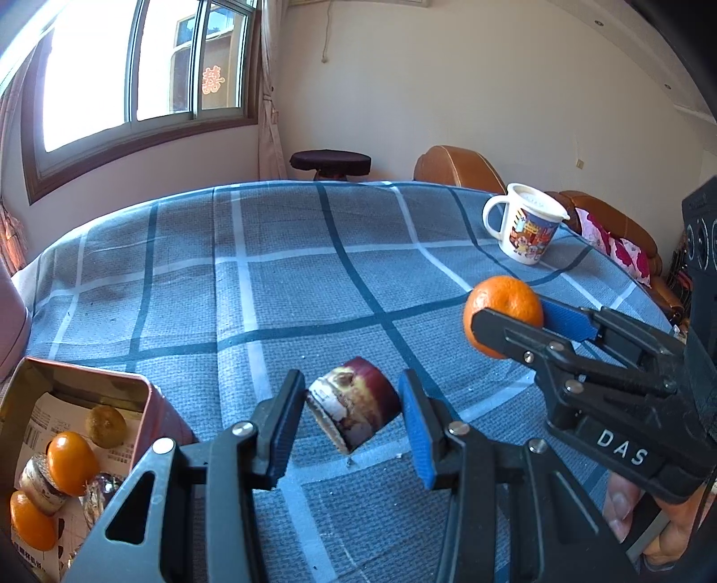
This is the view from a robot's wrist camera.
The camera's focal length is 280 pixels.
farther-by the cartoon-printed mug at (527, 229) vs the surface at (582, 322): 19 centimetres
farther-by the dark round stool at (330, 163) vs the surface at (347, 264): 143 centimetres
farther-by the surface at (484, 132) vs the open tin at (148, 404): 170 centimetres
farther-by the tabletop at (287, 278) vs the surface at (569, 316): 13 centimetres
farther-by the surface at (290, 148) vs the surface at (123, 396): 202 centimetres
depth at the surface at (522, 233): 32 centimetres
